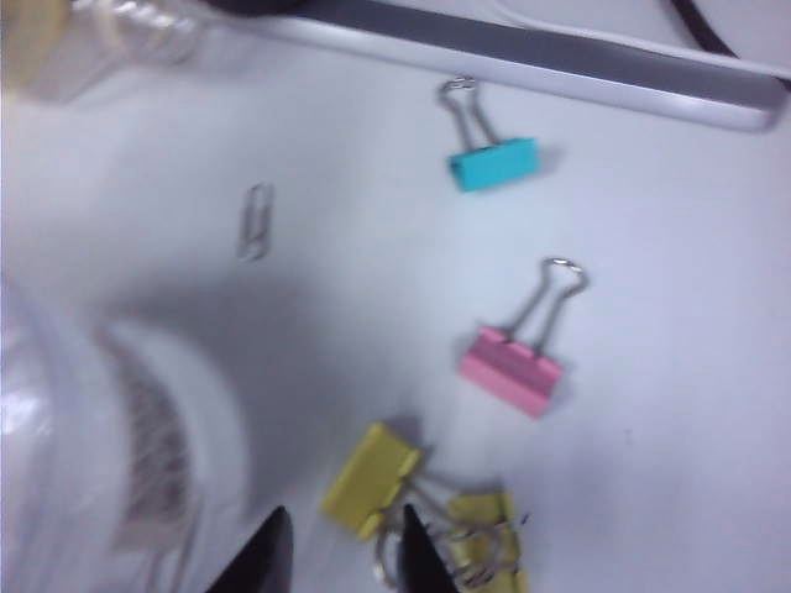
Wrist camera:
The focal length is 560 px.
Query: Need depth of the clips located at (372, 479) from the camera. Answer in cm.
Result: 14.7 centimeters
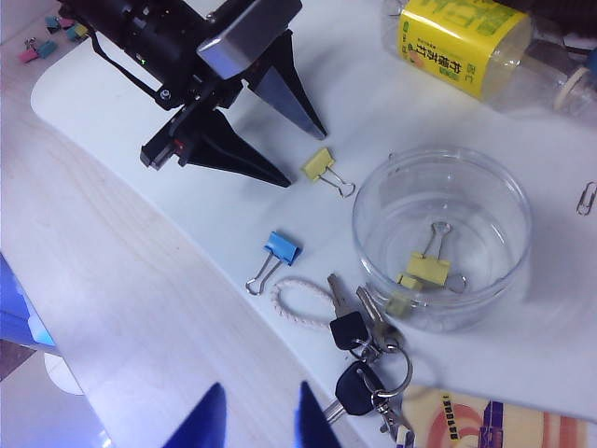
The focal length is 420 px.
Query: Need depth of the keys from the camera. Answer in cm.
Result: 26.8 centimeters
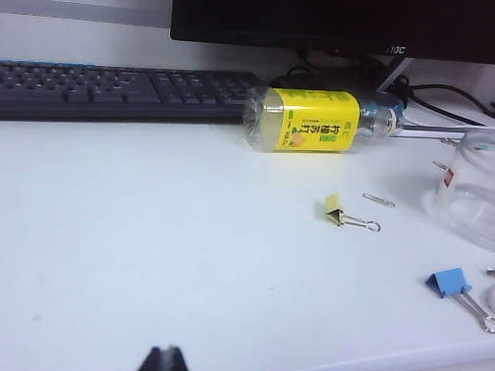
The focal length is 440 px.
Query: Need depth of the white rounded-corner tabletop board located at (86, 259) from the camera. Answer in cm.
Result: 28.3 centimeters
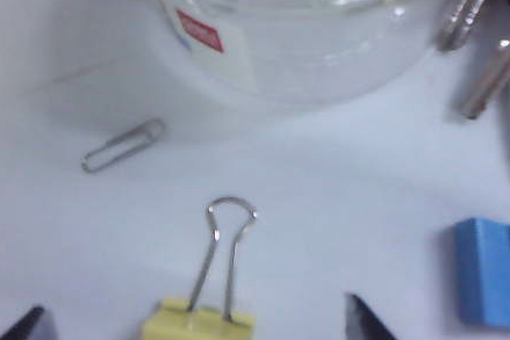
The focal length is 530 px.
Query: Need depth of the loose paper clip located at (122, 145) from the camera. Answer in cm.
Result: 16.6 centimeters
